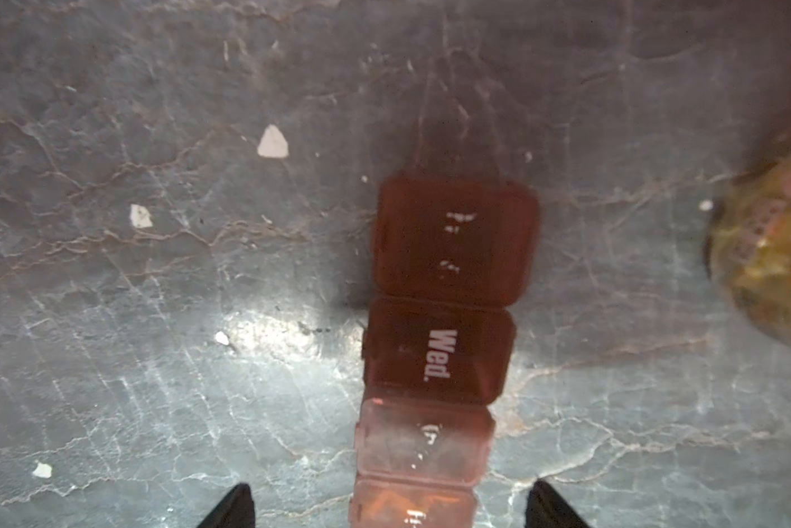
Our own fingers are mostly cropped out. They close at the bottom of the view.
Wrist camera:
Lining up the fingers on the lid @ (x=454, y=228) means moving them 1.8 cm right and 5.9 cm up.
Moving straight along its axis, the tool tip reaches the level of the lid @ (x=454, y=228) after 2.7 cm.
